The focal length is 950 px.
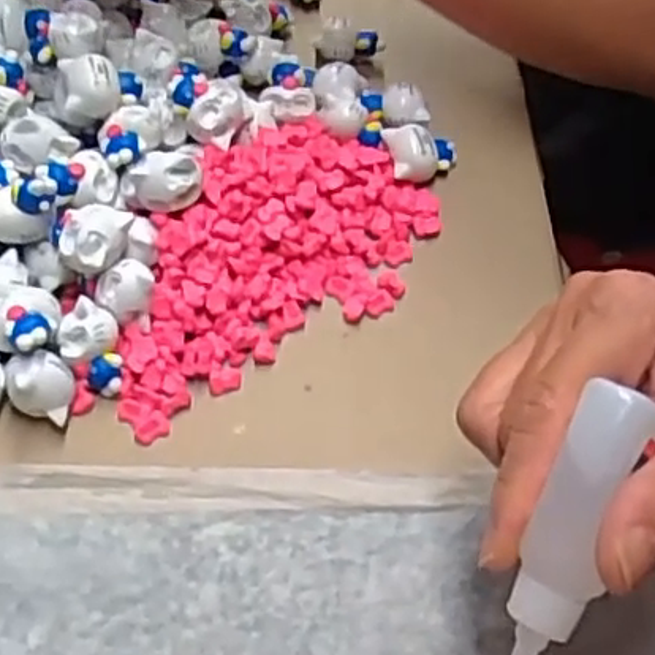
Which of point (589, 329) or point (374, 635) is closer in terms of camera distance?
point (589, 329)

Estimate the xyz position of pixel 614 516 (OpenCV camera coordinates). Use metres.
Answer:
(0.067, 0.043, 0.228)

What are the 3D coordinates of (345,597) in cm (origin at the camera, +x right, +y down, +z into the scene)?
(0.7, 8.7, 32.9)

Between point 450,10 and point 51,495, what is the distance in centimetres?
24.8

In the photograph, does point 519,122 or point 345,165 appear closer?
point 345,165

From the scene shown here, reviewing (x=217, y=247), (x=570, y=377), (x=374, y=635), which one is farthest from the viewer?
(x=217, y=247)

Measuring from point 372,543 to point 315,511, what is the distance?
0.073ft

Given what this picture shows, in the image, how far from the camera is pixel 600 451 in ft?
0.773

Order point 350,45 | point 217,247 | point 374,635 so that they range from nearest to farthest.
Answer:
point 374,635 → point 217,247 → point 350,45

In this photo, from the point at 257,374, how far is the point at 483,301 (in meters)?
0.099

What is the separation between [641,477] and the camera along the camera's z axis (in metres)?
0.235

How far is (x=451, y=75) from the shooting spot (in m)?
0.452

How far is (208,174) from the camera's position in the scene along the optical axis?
0.383 metres

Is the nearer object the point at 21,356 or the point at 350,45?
the point at 21,356

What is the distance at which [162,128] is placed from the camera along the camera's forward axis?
0.383 meters

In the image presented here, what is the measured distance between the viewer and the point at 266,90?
1.356ft

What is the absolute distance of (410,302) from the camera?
386 millimetres

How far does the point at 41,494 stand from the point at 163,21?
210 mm

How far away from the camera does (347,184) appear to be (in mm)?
393

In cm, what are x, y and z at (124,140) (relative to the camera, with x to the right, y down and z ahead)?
(-8.0, -7.4, 37.1)

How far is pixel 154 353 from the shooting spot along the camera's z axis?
0.358 m

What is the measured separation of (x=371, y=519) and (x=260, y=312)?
3.51 inches

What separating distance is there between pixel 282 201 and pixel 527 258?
4.31 inches
